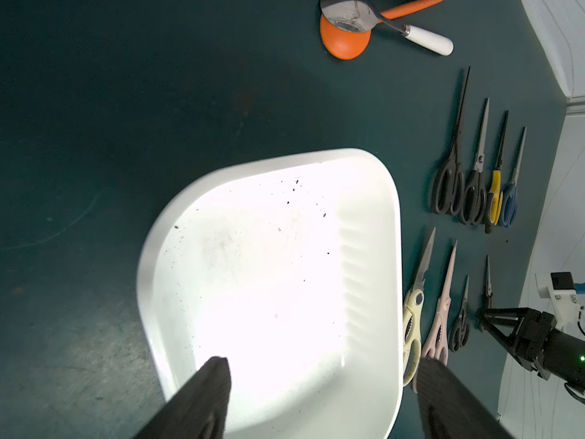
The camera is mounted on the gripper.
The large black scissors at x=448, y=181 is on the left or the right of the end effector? right
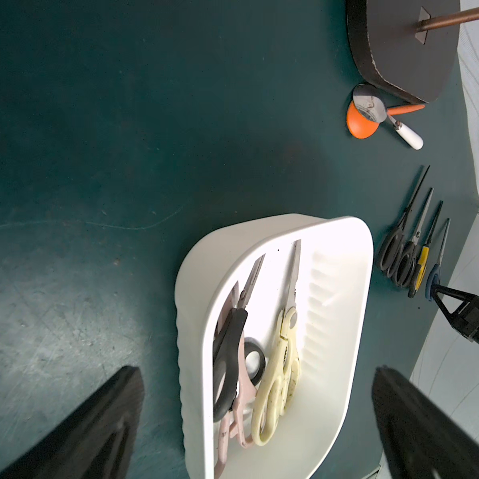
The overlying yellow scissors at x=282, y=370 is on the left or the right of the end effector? right
